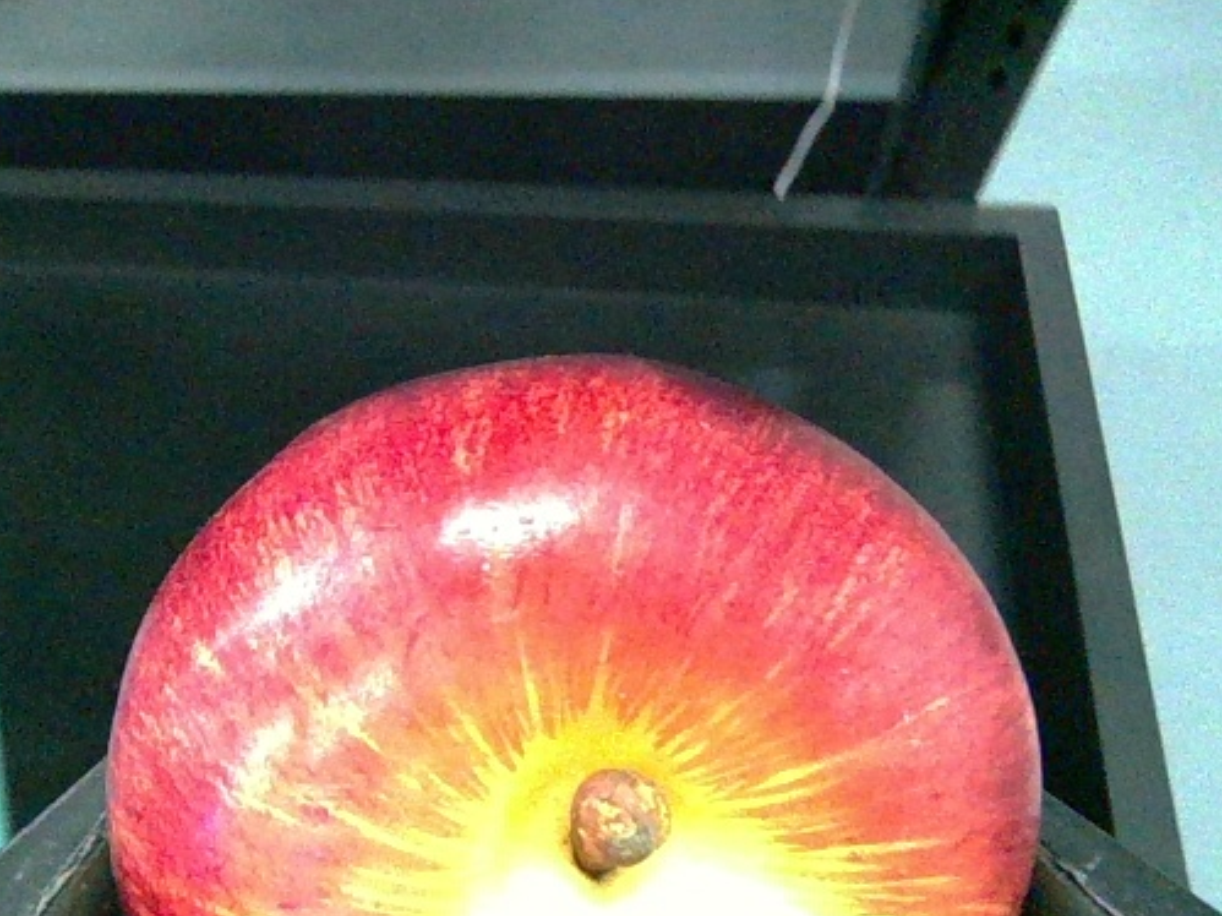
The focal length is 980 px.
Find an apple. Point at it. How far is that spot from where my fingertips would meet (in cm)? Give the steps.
Where the fingertips would meet: at (547, 764), depth: about 10.0 cm
Apple: at (576, 772), depth: about 6.6 cm
Ahead = object depth - fingertip depth = 6.6 - 10.0 = -3.4 cm
Right of the fingertips: about -0.1 cm
Down from the fingertips: about -0.7 cm
Total distance = sqrt(ahead^2 + right^2 + down^2) = sqrt((-3.4)^2 + (-0.1)^2 + (-0.7)^2) = 3.5 cm
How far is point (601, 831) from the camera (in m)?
0.064
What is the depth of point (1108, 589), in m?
0.456
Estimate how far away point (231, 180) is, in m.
0.672
